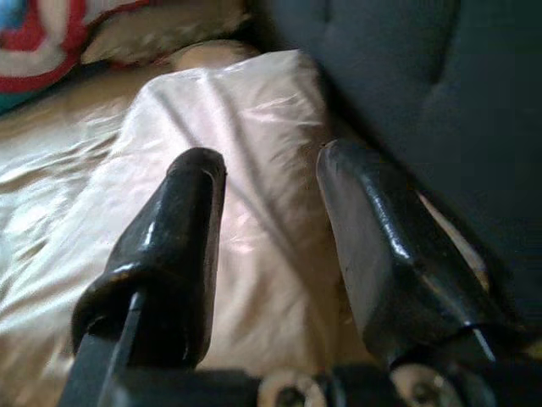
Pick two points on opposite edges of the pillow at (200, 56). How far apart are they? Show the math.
Real size ≈ 22.7 cm
Edges: (169, 61), (255, 48)
Size in the image = sqrt((255 - 169)^2 + (61 - 48)^2) = 87 px
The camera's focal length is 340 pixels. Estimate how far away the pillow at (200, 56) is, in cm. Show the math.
Distance from the camera = focal length * real size / size in the image = 340 * 22.7 / 87 = 88.7 cm
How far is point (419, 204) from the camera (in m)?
0.067
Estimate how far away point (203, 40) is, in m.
0.885
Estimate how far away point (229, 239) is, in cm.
34.4
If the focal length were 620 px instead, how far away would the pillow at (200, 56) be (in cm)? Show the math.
Distance from the camera = focal length * real size / size in the image = 620 * 22.7 / 87 = 161.8 cm
